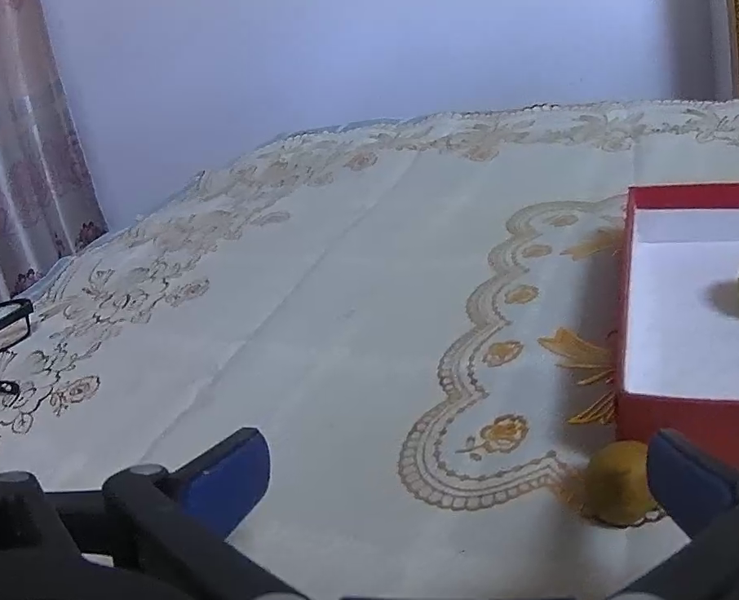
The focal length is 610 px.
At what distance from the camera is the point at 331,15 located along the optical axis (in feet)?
3.057

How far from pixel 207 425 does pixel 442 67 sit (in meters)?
0.816

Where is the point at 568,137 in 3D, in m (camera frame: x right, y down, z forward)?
(0.184, -0.154, 0.534)

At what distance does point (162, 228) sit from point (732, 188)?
489 mm

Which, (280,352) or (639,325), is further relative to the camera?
(280,352)

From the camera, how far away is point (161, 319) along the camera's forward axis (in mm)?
385

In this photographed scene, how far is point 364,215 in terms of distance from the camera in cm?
46.5

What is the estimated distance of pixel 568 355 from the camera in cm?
25.0

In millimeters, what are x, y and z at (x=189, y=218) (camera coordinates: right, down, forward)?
(-175, -78, 568)

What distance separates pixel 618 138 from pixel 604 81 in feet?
1.490

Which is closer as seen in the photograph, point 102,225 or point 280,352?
point 280,352

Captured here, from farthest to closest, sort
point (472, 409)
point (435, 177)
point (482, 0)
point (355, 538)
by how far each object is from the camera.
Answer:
point (482, 0), point (435, 177), point (472, 409), point (355, 538)

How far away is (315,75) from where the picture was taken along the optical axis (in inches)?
38.88

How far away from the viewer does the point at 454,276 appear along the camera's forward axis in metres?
0.343

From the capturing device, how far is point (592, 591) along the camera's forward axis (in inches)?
5.95

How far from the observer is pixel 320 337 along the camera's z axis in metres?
0.317

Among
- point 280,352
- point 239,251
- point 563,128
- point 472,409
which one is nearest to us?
point 472,409

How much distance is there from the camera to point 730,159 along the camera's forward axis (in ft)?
1.357

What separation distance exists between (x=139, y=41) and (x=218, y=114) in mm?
221

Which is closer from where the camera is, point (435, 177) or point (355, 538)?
point (355, 538)

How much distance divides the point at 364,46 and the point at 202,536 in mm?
975

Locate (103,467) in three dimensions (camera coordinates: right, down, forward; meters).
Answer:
(-0.125, 0.077, 0.256)

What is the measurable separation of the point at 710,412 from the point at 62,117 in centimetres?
127.2
